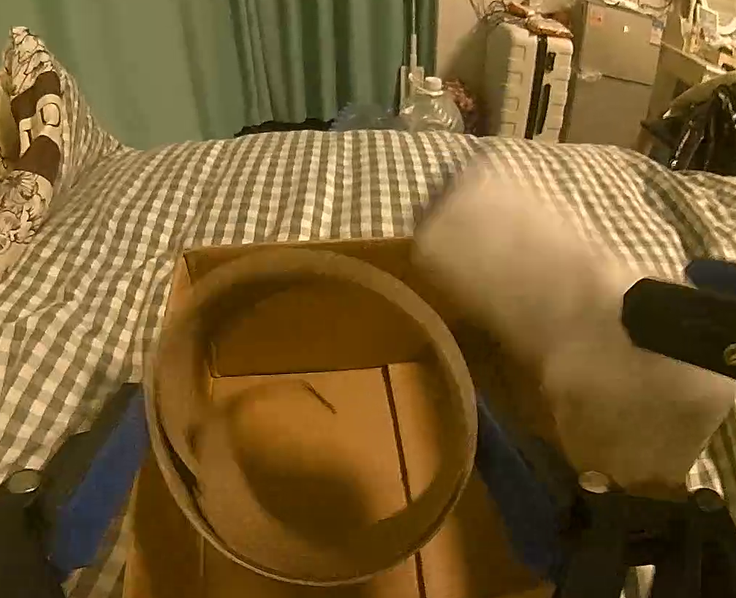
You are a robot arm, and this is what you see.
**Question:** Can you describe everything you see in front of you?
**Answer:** I see an open cardboard box on a bed with a checked cover, with a round, ring-shaped object in front of it and a blurry whitish object to the right. A patterned pillow or cloth is at the left. Behind the bed are a green curtain, a clear plastic bottle, a white suitcase and a small grey fridge.

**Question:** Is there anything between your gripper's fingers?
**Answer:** Yes, a round, ring-shaped object that looks like a roll of tape is between my blue fingers.

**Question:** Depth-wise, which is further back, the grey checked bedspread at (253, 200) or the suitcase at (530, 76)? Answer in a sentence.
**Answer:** The suitcase lies farther out.

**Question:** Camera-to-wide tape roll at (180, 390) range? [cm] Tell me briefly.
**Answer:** Around 10.7cm.

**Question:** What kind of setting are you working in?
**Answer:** A bedroom, over a bed.

